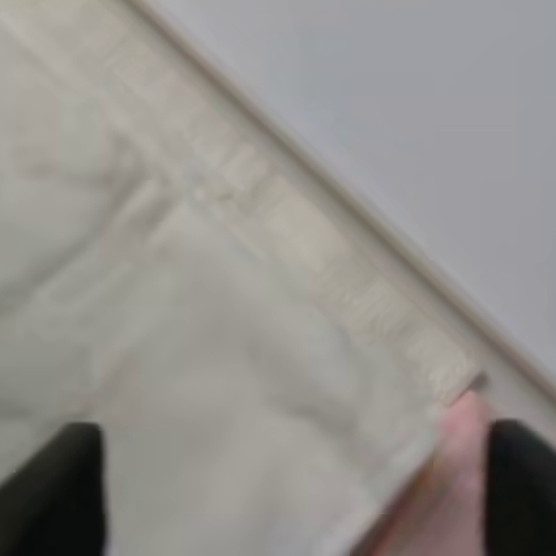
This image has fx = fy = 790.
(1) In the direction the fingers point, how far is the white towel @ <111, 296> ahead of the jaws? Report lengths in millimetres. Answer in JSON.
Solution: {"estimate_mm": 79}
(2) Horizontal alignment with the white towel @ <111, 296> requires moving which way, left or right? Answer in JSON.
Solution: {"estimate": "left"}
